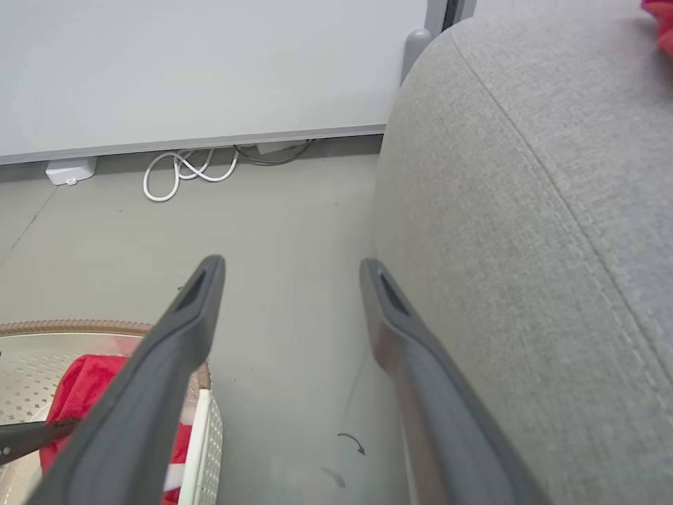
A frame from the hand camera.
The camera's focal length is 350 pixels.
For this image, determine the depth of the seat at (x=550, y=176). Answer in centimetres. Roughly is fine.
16

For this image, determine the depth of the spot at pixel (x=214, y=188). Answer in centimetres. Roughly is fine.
66

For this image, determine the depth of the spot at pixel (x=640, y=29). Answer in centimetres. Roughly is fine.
21

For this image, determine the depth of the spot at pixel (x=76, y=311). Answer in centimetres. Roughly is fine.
48

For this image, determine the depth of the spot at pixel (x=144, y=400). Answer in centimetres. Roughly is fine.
6

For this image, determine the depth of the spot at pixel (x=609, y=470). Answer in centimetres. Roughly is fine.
11

